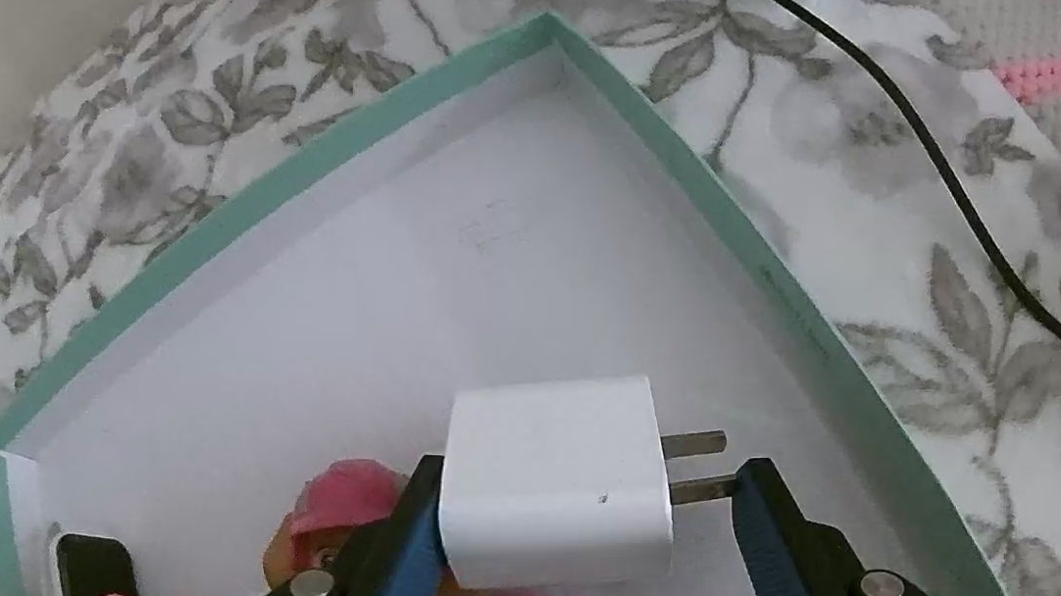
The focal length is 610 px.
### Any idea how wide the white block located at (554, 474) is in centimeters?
4.1 cm

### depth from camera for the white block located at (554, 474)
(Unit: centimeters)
10.7 cm

